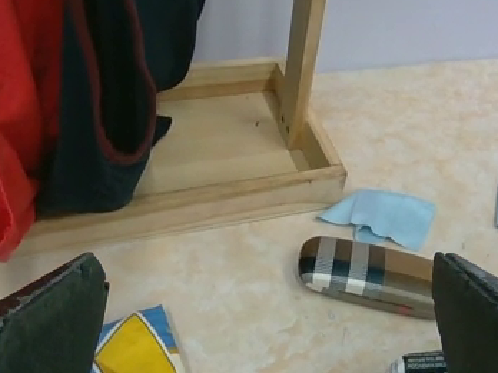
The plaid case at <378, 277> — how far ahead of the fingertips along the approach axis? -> I'd say 20.4 cm.
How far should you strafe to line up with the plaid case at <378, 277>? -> Estimate: 10.4 cm to the right.
